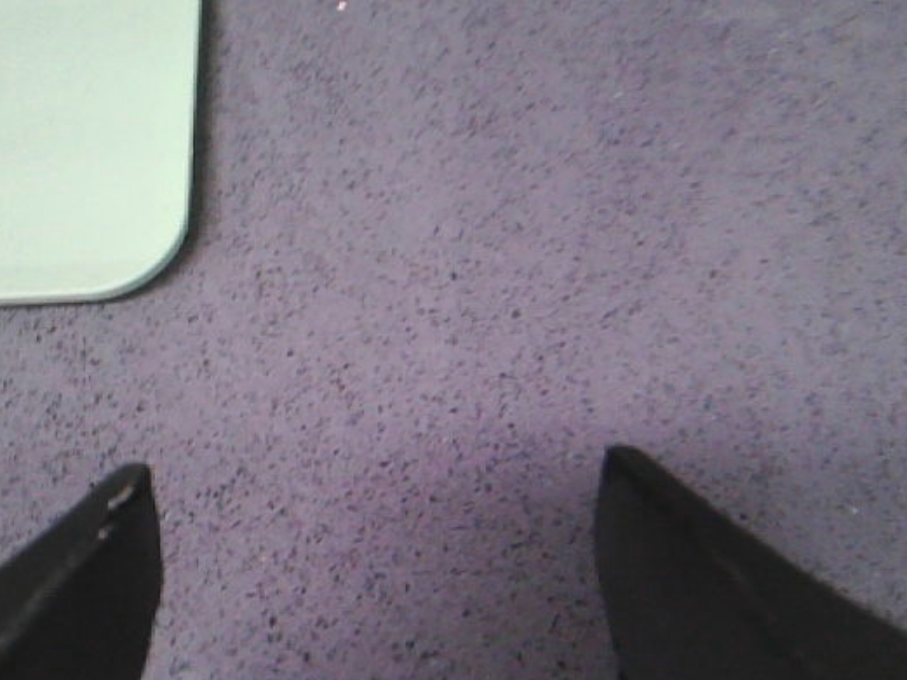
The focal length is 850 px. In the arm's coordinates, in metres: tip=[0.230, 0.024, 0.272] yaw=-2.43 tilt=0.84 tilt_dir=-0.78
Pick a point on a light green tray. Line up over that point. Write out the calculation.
Light green tray: at (16, 171)
Spot straight below the gripper: (446, 638)
Error right in the image: about -0.162 m
Error up in the image: about 0.178 m
Image right, in the arm's axes = (cos(yaw), sin(yaw)) = (cos(-2.43), sin(-2.43)) = (-0.757, -0.653)
Image up, in the arm's axes = (-sin(yaw), cos(yaw)) = (0.653, -0.757)
Move = error right * image right + error up * image up = -0.162 * (-0.757, -0.653) + 0.178 * (0.653, -0.757) = (0.239, -0.029) m
New position = tip + move = (0.230, 0.024) + (0.239, -0.029) = (0.469, -0.005) m
Distance to move = sqrt(0.239^2 + (-0.029)^2) = 0.241 m
Lined up before moving (within 0.02 m)? 0.241 >= 0.02, so no
